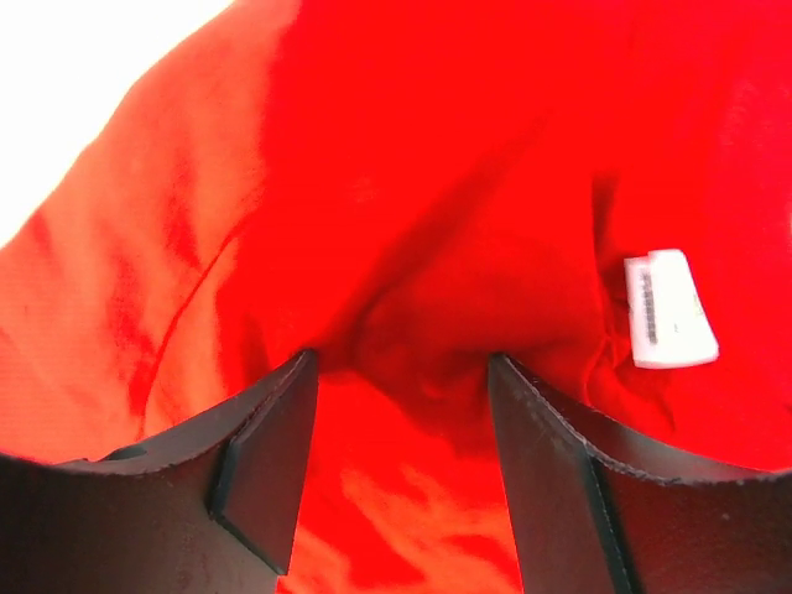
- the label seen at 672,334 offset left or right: Right by 6.9 centimetres
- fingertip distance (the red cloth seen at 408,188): 5.4 centimetres
